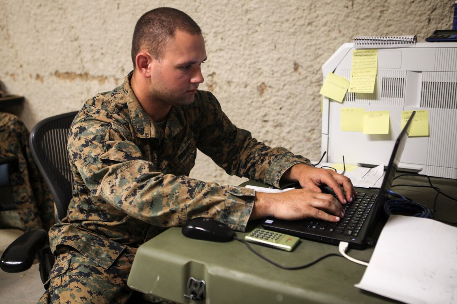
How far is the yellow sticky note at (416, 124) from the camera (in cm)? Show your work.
Endpoints: (401, 123), (428, 123)
Physical size ≈ 9.0 cm
Size in the image = 428 - 401 = 27 px
Focal length ≈ 400 px
Distance = focal length × physical size / size in the image = 400 × 9.0 / 27 = 133.3 cm
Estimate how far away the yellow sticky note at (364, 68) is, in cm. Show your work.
Endpoints: (366, 49), (361, 93)
Physical size ≈ 14.9 cm
Size in the image = √((366 - 361)² + (93 - 49)²) = 44 px
Distance = focal length × physical size / size in the image = 400 × 14.9 / 44 = 135.5 cm
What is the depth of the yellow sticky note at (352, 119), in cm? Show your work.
Endpoints: (352, 107), (352, 131)
Physical size ≈ 8.5 cm
Size in the image = 131 - 107 = 24 px
Distance = focal length × physical size / size in the image = 400 × 8.5 / 24 = 141.7 cm
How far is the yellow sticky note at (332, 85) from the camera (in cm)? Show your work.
Endpoints: (323, 82), (347, 92)
Physical size ≈ 8.8 cm
Size in the image = √((347 - 323)² + (92 - 82)²) = 26 px
Distance = focal length × physical size / size in the image = 400 × 8.8 / 26 = 135.4 cm
